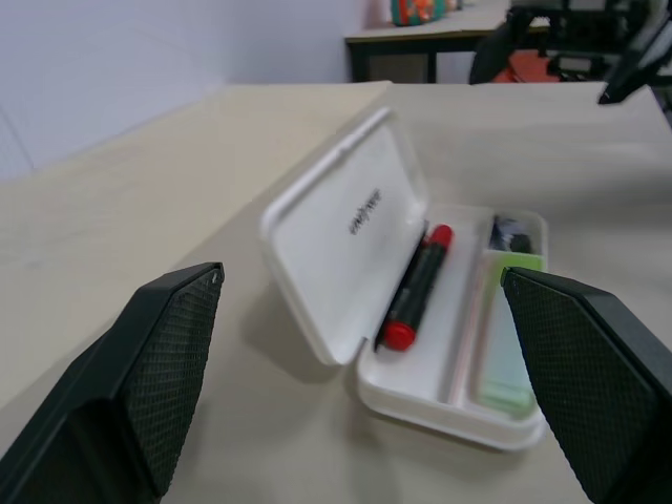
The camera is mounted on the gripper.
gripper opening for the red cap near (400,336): 1.6 centimetres.
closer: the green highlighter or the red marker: The green highlighter.
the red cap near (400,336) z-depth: 21.4 centimetres.
